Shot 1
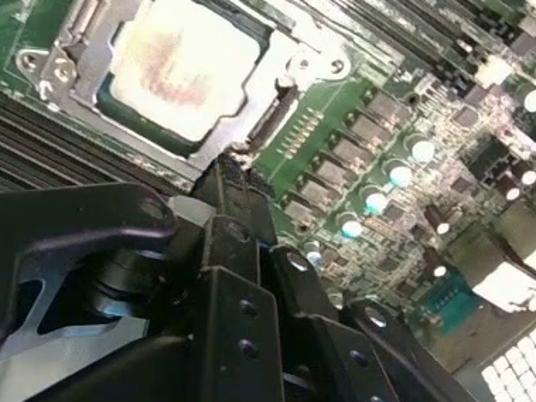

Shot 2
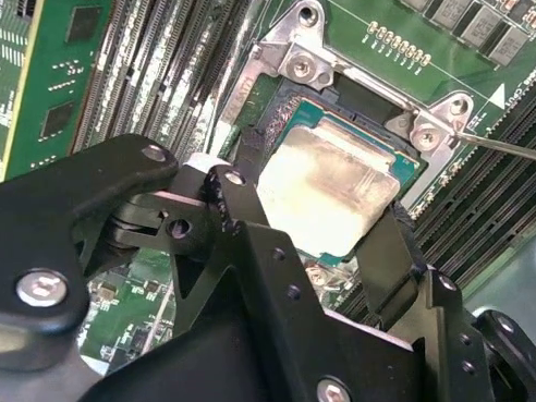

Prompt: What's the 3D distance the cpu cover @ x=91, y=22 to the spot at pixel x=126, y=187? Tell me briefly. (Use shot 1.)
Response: Just about 9.7 cm.

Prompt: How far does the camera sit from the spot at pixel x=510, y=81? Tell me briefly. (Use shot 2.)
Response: Maybe 13.1 cm.

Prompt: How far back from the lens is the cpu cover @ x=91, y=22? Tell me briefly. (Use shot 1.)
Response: About 18.2 cm from the camera.

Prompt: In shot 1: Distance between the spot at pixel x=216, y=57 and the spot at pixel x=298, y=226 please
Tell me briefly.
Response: Around 8.2 cm.

